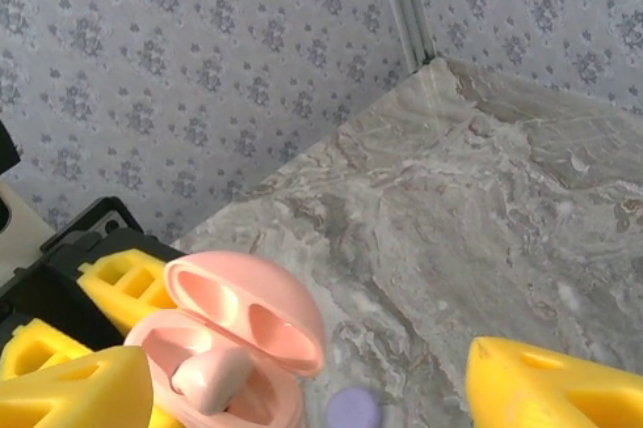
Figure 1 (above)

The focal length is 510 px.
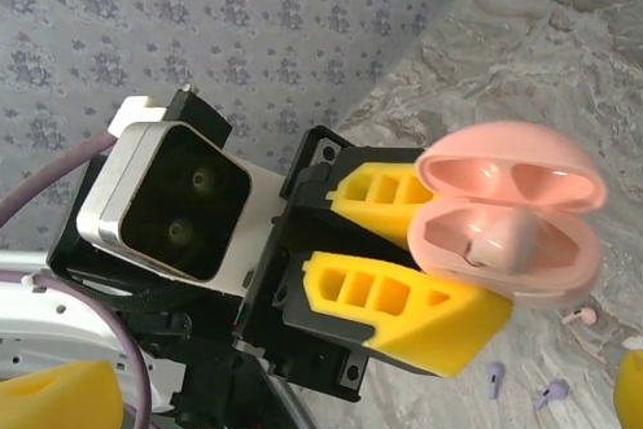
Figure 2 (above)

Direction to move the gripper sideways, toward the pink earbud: right.
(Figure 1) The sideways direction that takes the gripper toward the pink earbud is left.
